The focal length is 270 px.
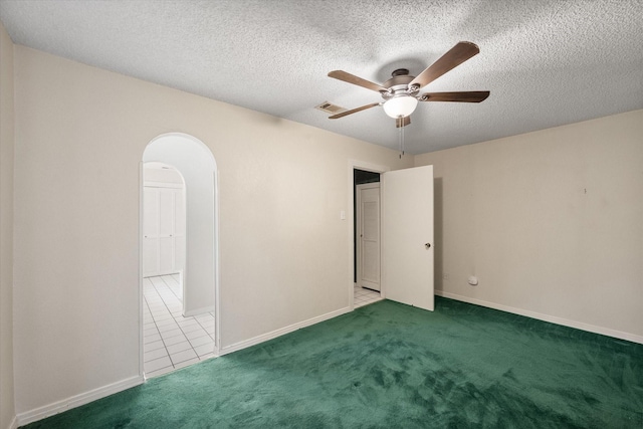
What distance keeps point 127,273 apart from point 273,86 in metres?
1.87

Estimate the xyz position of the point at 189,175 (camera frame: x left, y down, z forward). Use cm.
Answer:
(178, -53, 362)

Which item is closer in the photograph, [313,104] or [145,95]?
[145,95]

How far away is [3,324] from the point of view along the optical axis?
59.6 inches

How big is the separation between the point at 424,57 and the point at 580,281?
3.18 m

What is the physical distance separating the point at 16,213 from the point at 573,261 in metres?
5.08

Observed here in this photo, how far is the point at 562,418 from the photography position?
1717 mm

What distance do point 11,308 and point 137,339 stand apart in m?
0.75

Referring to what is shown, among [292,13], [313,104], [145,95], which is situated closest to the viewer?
[292,13]

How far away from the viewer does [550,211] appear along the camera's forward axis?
3.32 m

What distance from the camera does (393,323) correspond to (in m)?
3.27

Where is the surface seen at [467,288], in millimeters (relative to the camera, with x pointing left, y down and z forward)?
(-2198, 1118, 4047)

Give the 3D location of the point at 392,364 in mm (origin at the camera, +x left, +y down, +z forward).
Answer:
(-619, 1309, 2354)

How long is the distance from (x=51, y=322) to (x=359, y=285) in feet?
13.4

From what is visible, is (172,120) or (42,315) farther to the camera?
(172,120)

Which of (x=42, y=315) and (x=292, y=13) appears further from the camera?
(x=42, y=315)

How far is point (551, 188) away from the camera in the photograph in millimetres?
3311

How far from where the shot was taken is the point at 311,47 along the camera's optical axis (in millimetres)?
1708

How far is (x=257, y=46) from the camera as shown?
5.56 feet

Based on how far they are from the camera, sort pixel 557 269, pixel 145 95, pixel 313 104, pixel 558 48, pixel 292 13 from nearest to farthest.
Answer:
pixel 292 13, pixel 558 48, pixel 145 95, pixel 313 104, pixel 557 269

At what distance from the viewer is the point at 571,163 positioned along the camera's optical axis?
316 cm

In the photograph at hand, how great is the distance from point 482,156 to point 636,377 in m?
2.77

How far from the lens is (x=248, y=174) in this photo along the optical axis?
107 inches
